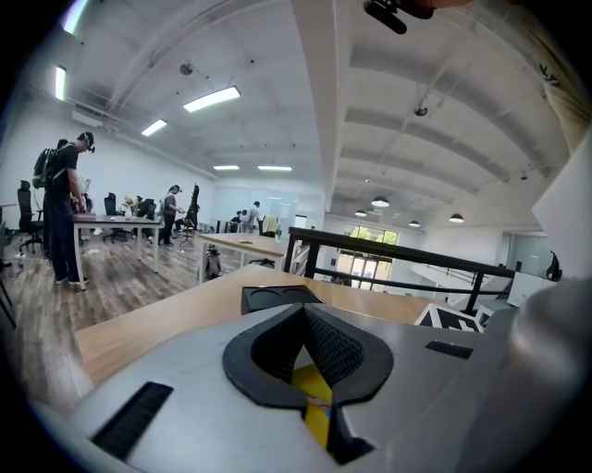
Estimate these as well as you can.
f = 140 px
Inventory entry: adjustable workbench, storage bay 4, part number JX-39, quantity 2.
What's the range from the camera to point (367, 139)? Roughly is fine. 298 centimetres.
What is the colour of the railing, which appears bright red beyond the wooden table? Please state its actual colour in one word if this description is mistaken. Black.
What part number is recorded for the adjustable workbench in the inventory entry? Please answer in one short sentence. The recorded part number is JX-39.
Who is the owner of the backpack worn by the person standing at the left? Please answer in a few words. The photo cannot show this.
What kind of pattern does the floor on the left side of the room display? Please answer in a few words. A wood-grain plank pattern.
